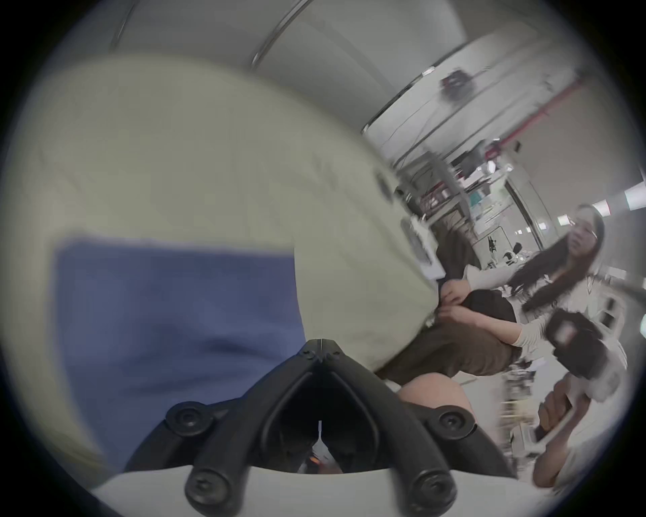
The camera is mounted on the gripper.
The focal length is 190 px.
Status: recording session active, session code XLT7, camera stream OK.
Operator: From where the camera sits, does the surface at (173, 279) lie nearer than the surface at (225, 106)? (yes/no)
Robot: yes
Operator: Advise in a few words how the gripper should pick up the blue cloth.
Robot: pinch an edge and lift gently
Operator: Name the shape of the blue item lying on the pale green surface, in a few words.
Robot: roughly rectangular
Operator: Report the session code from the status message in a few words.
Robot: XLT7
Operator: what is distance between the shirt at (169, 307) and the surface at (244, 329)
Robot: 0.063 m
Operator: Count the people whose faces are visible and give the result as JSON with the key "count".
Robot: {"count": 1}
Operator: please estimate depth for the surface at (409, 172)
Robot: 1.765 m
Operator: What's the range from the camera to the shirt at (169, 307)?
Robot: 0.108 m
